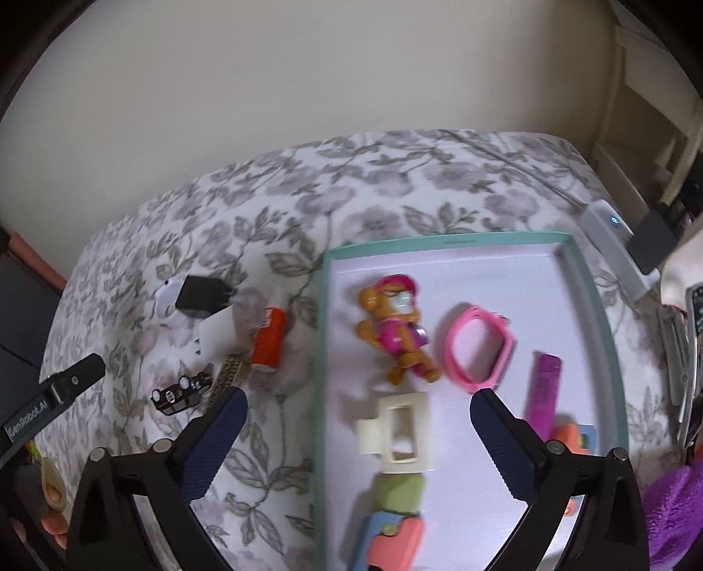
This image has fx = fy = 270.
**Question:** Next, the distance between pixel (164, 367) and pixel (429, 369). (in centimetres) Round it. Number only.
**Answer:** 27

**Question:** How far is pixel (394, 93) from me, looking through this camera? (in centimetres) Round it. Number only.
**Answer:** 31

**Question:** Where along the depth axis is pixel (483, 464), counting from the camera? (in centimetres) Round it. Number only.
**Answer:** 15

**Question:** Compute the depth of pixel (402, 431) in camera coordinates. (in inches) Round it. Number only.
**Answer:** 6

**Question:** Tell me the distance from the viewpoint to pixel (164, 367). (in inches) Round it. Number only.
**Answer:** 10

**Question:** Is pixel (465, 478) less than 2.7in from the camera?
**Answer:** no

